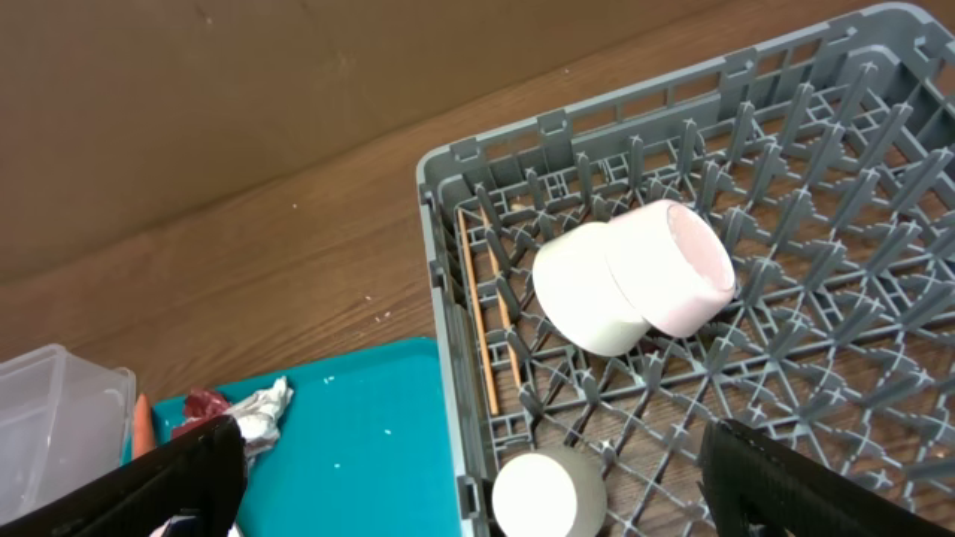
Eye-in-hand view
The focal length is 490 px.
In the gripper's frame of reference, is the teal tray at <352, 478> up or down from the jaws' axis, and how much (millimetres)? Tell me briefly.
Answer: It's 321 mm down.
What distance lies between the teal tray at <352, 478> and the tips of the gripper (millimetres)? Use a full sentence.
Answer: The Euclidean distance from the gripper fingertips to the teal tray at <352, 478> is 441 mm.
